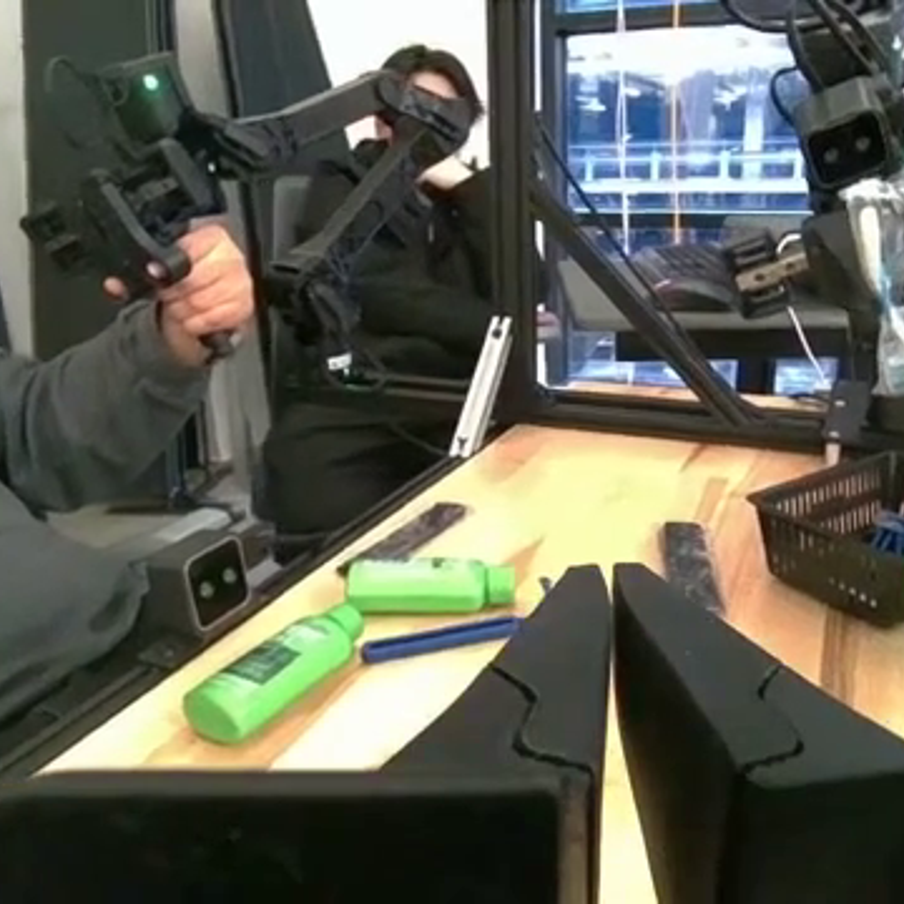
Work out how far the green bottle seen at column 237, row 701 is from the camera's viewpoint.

approximately 0.363 metres

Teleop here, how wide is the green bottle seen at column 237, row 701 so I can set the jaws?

approximately 0.032 metres

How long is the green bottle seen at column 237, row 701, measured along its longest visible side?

approximately 0.095 metres

